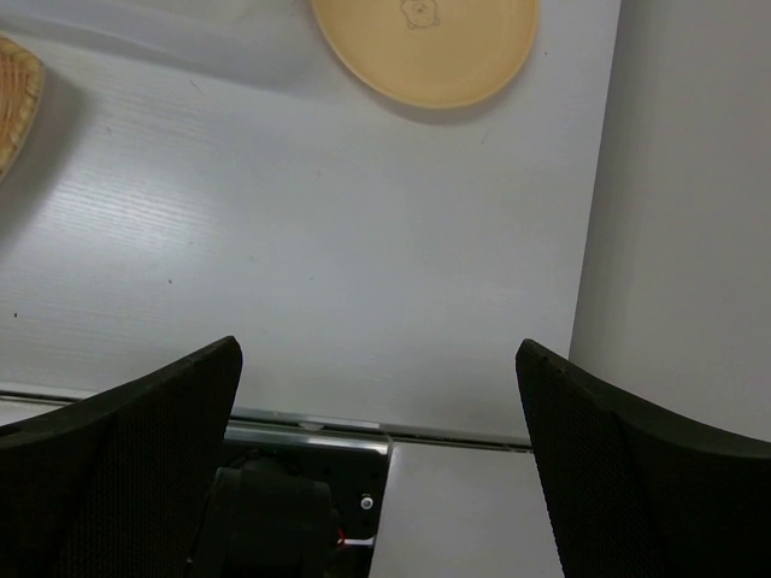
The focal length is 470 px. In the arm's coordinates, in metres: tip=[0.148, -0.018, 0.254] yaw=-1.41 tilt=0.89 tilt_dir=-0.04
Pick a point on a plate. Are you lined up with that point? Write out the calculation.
Plate: at (425, 48)
Spot straight below the gripper: (321, 308)
Offset right in the picture: about 0.087 m
Offset up in the picture: about 0.223 m
Picture right, in the arm's axes = (cos(yaw), sin(yaw)) = (cos(-1.41), sin(-1.41)) = (0.160, -0.987)
Picture up, in the arm's axes = (-sin(yaw), cos(yaw)) = (0.987, 0.160)
Move = offset right * picture right + offset up * picture up = 0.087 * (0.160, -0.987) + 0.223 * (0.987, 0.160) = (0.234, -0.050) m
New position = tip + move = (0.148, -0.018) + (0.234, -0.050) = (0.382, -0.068) m
Length of the move = sqrt(0.234^2 + (-0.050)^2) = 0.239 m
Lined up (within 0.02 m)? 0.239 >= 0.02, so no
